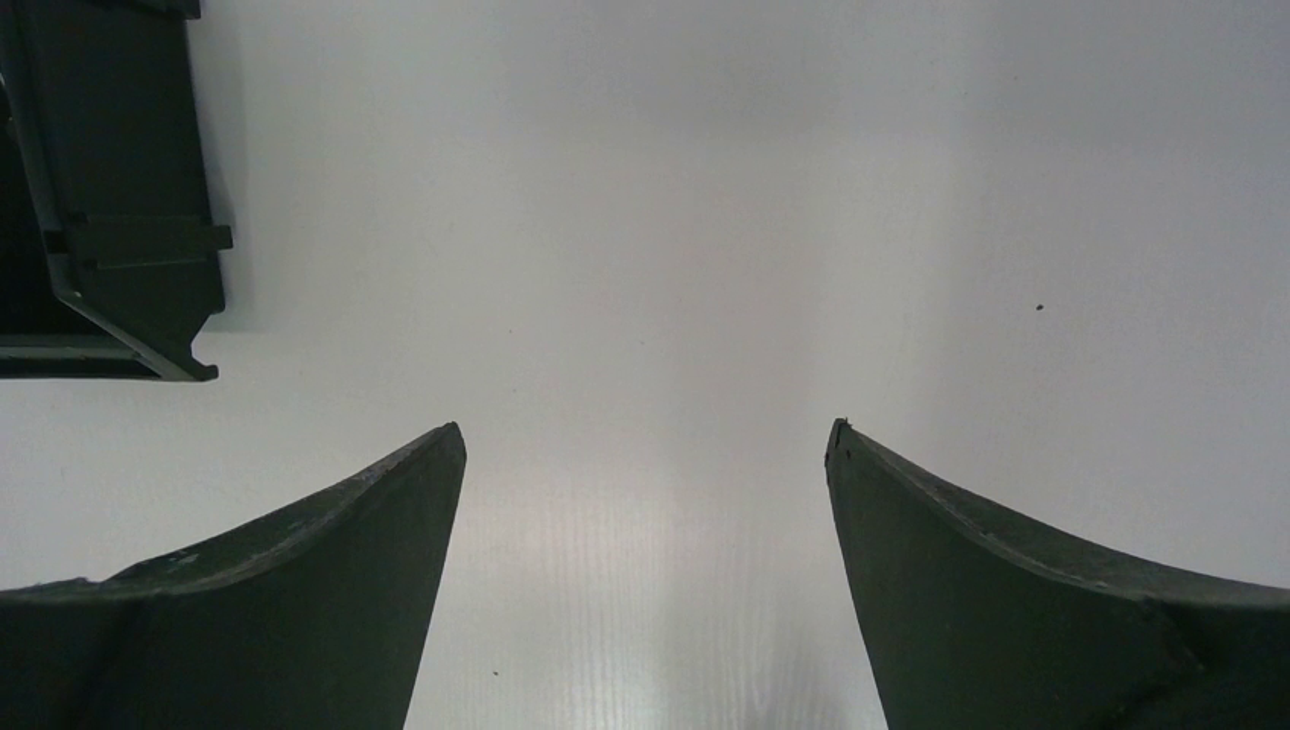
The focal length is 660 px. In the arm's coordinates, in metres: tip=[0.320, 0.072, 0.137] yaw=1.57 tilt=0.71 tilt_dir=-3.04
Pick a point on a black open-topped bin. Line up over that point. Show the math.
Black open-topped bin: at (114, 242)
Spot straight below the gripper: (672, 347)
Gap right in the picture ≈ -0.183 m
Gap up in the picture ≈ 0.044 m
Picture right, in the arm's axes = (cos(yaw), sin(yaw)) = (cos(1.57), sin(1.57)) = (0.001, 1.000)
Picture up, in the arm's axes = (-sin(yaw), cos(yaw)) = (-1.000, 0.001)
Move = gap right * picture right + gap up * picture up = -0.183 * (0.001, 1.000) + 0.044 * (-1.000, 0.001) = (-0.044, -0.183) m
Goal = tip + move = (0.320, 0.072) + (-0.044, -0.183) = (0.276, -0.111) m
Distance to move = sqrt((-0.044)^2 + (-0.183)^2) = 0.188 m
Lined up before the move (within 0.02 m)? 0.188 >= 0.02, so no
